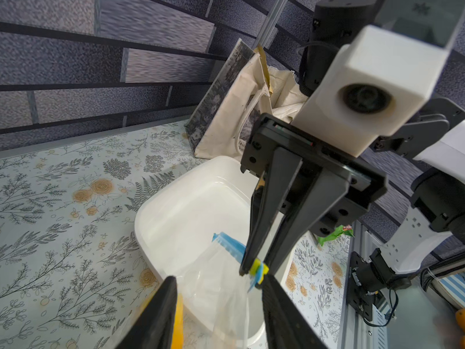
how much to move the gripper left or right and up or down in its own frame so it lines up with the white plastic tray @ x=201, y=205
left: 0.039 metres, then down: 0.208 metres
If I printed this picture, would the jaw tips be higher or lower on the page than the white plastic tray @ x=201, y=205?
lower
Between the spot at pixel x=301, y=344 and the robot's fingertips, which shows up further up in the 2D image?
the robot's fingertips
